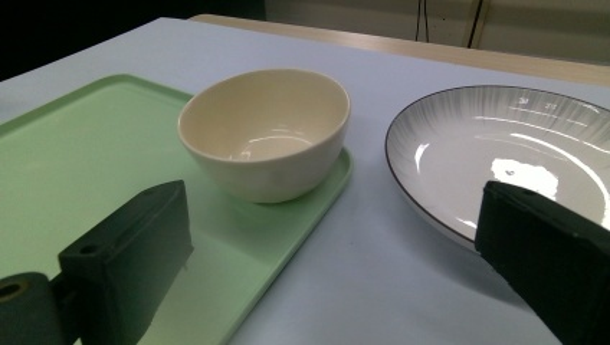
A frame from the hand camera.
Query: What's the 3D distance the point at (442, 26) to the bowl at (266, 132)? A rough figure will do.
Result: Around 1395 millimetres
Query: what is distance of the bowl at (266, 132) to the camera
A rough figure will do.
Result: Around 286 millimetres
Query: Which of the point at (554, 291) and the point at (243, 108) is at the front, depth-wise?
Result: The point at (554, 291)
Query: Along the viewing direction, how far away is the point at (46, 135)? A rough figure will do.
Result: Around 342 millimetres
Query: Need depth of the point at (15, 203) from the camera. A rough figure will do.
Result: Around 267 millimetres
